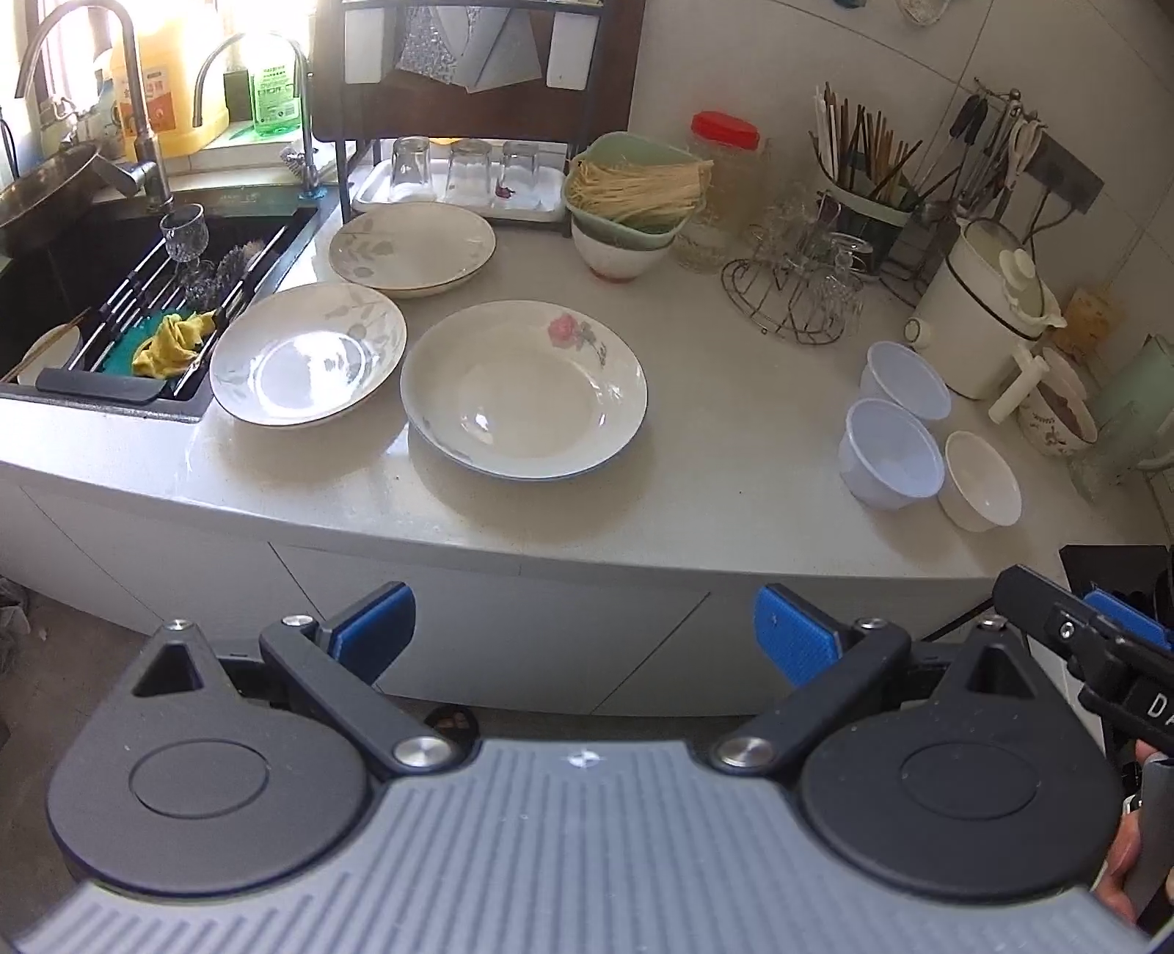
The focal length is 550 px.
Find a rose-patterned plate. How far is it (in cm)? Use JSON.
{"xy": [519, 389], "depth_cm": 47.5}
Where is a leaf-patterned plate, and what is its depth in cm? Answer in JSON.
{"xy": [303, 352], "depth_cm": 46.5}
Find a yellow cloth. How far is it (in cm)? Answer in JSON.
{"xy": [165, 356], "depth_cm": 50.6}
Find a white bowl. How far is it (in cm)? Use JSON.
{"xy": [890, 461], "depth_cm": 50.1}
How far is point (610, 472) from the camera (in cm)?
44.4
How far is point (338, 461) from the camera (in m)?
0.41
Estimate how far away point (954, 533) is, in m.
0.47
